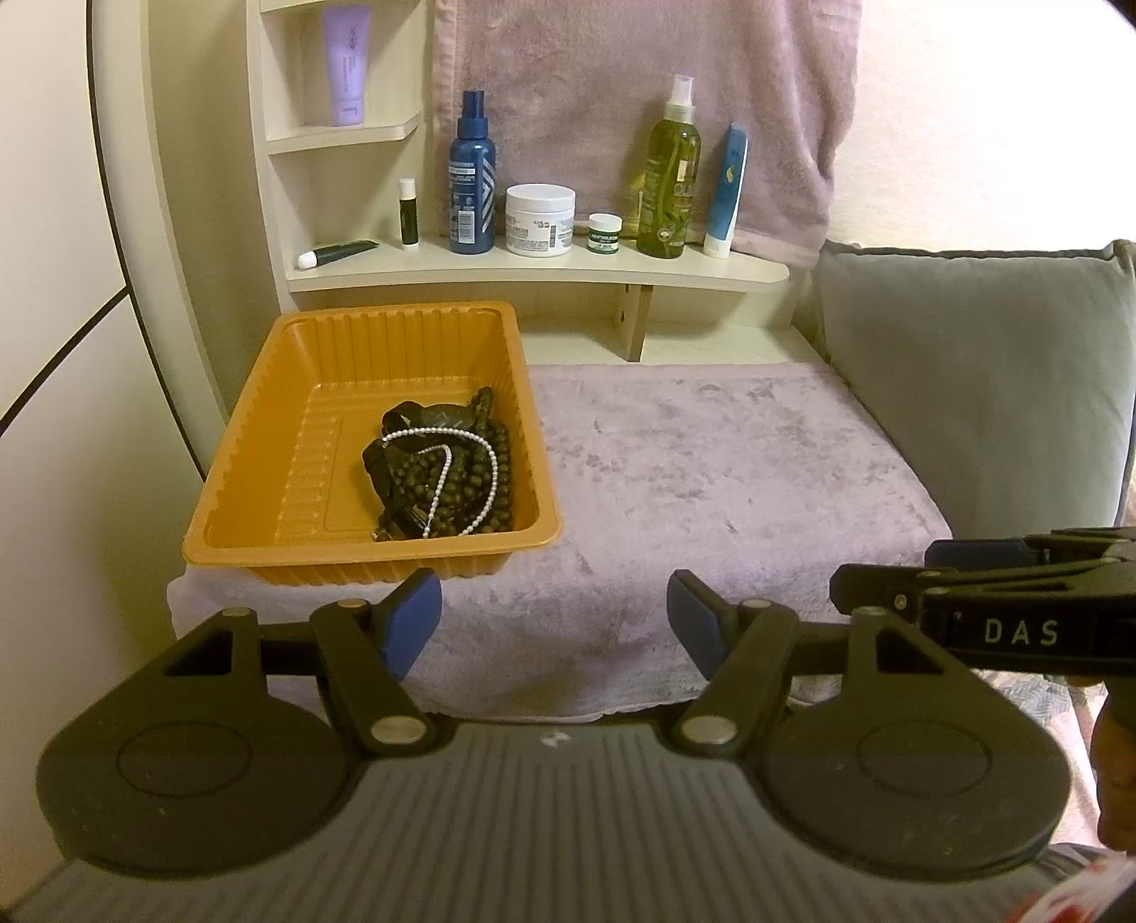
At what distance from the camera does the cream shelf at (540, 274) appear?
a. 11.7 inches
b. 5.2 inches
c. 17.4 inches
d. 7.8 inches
c
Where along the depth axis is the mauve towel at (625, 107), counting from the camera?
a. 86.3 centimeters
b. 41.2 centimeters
b
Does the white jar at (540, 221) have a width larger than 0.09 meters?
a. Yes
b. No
b
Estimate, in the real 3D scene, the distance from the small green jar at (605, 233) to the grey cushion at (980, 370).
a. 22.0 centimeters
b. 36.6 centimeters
b
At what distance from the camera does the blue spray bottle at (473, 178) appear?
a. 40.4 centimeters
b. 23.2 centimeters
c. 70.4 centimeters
a
